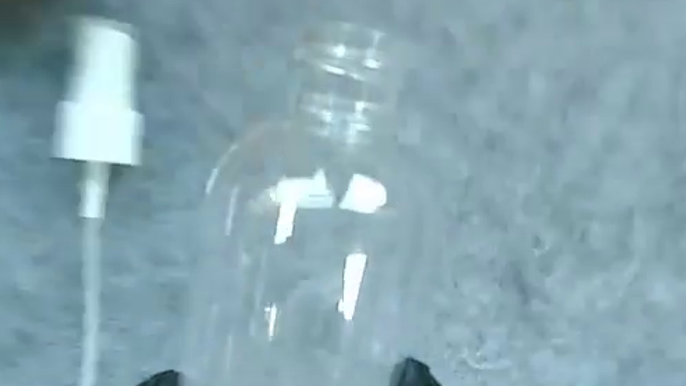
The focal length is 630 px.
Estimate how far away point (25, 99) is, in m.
0.198
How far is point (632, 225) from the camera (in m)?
0.220
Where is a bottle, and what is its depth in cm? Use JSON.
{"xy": [306, 282], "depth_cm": 17.2}
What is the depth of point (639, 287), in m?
0.225
